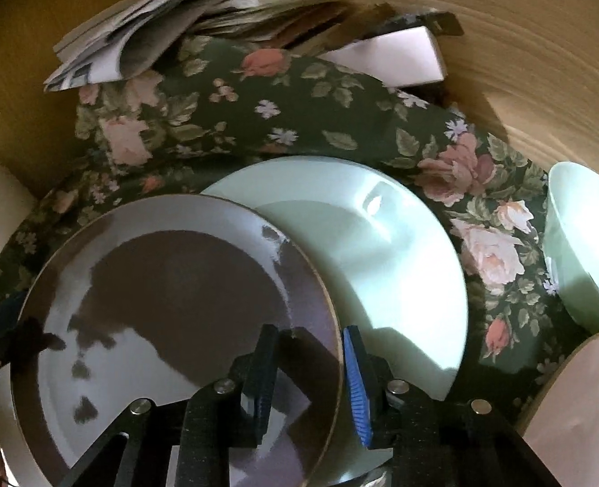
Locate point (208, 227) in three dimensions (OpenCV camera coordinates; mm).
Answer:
(-53, -10, 155)

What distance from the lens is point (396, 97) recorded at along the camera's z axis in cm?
12.4

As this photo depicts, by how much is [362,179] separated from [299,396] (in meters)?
0.123

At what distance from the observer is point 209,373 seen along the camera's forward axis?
11.8cm

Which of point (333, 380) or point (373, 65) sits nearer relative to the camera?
point (333, 380)

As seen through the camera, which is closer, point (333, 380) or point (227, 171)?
point (333, 380)

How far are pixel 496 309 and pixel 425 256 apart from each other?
54mm

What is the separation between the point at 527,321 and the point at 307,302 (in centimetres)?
13.0

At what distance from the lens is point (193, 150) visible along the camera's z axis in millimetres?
169

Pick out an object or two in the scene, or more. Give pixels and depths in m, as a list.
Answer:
- pale mint-green round plate [387,258]: 0.148 m
- brown plate [172,312]: 0.137 m

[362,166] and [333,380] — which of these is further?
[362,166]

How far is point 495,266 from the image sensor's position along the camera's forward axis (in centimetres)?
13.7

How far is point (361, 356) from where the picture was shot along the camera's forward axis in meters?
0.091

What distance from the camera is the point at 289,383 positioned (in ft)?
0.351

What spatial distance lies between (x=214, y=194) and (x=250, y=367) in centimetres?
12.6

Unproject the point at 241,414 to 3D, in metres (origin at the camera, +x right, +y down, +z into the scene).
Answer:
(-0.017, 0.048, 0.066)

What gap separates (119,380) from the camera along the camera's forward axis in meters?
0.114

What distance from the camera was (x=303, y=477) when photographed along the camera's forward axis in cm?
7.5
